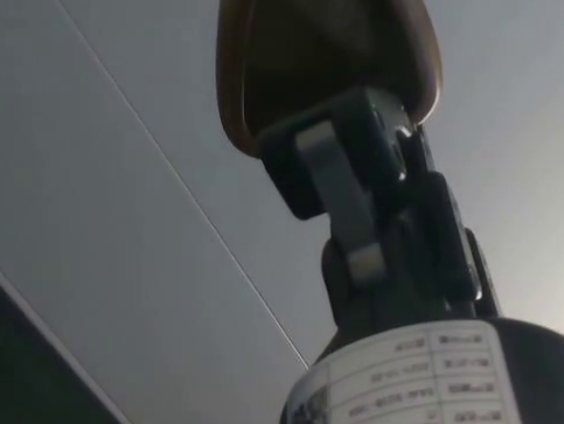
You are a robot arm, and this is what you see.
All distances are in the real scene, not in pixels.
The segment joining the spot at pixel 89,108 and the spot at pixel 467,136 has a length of two feet.
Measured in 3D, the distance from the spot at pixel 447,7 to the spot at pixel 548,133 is one foot.
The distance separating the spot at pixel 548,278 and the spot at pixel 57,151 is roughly three feet.
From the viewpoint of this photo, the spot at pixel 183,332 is five feet away.
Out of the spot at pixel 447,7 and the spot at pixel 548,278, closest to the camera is the spot at pixel 447,7.
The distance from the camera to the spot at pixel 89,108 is four feet.
